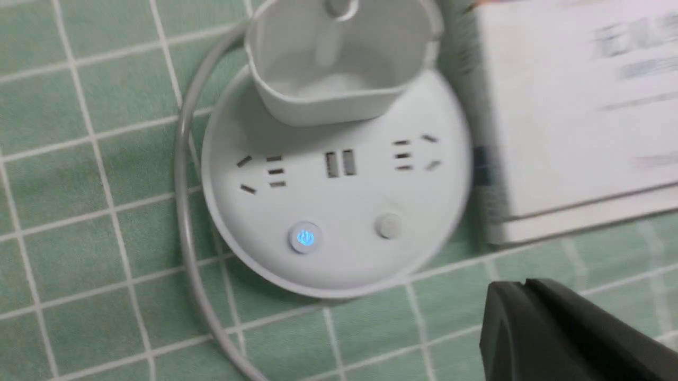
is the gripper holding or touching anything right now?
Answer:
No, it doesn't appear to be holding or touching any object.
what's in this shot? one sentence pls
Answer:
A round white power strip with a lit blue button and a gray cord sits on a green checked surface, with a light-coloured cup-like object at its top edge, a white box to the right and a dark gripper part in the lower right corner.
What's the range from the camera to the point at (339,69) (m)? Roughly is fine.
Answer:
about 0.25 m
